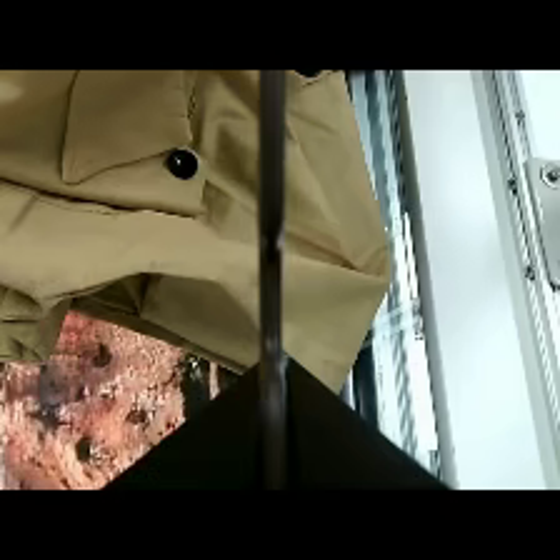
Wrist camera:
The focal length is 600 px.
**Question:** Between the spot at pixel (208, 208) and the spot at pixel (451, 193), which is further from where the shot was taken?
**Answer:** spot at pixel (451, 193)

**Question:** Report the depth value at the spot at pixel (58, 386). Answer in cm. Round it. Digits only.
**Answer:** 32

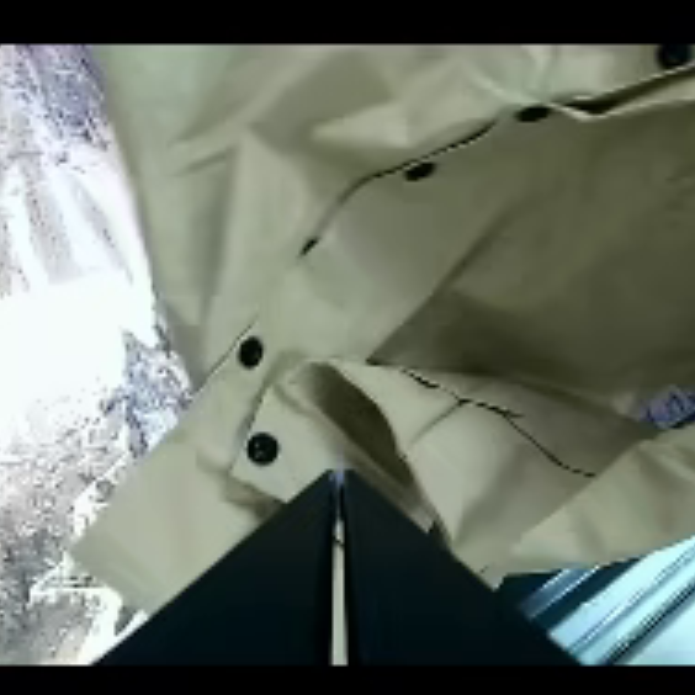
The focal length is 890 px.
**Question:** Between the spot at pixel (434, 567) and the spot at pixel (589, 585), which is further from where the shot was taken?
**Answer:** spot at pixel (589, 585)

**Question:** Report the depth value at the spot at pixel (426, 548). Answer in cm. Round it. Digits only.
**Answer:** 14

